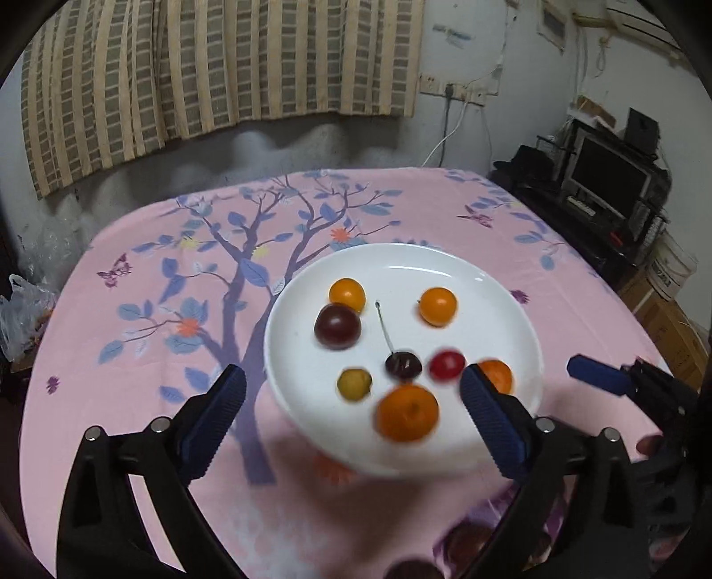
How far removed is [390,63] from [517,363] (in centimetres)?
87.7

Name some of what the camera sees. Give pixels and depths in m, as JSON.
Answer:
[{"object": "white plate", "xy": [502, 307], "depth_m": 0.268}, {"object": "dark cherry", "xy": [402, 365], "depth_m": 0.208}, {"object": "small red tomato", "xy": [447, 365], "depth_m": 0.206}, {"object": "pink tablecloth", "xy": [178, 276], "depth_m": 0.300}, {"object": "dark plum", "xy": [337, 326], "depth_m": 0.226}, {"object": "small yellow fruit", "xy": [354, 384], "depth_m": 0.200}]

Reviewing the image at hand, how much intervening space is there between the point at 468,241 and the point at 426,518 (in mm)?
368

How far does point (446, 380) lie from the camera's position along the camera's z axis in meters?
0.210

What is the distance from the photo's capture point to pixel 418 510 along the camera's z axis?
148mm

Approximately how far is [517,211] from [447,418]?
46.0 cm

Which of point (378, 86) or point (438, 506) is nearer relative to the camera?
point (438, 506)

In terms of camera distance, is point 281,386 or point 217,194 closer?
point 281,386

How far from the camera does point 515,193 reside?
101.5cm

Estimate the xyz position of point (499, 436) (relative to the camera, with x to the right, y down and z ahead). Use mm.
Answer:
(49, 48, 72)

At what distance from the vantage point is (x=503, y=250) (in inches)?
15.02

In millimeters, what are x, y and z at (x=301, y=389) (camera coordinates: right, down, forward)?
(-40, 76, 205)

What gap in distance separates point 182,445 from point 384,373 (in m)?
0.191

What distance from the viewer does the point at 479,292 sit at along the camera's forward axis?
11.42 inches

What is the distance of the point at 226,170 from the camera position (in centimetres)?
79.9

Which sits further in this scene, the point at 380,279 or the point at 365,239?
the point at 365,239

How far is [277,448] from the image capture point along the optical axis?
179 mm

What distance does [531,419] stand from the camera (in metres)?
0.068
